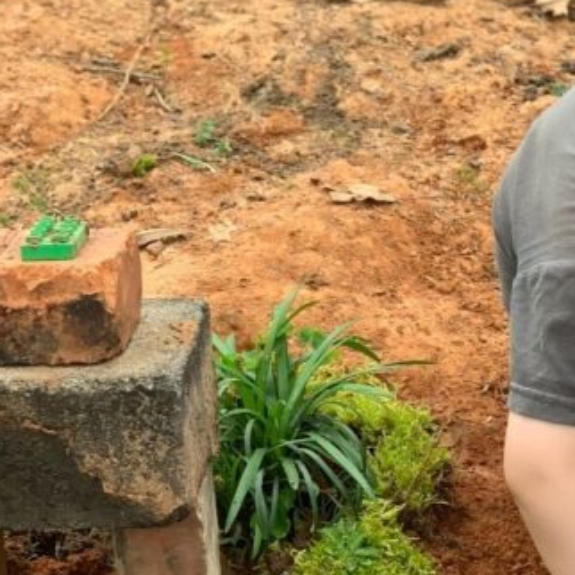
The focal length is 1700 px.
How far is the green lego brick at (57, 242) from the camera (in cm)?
245.0
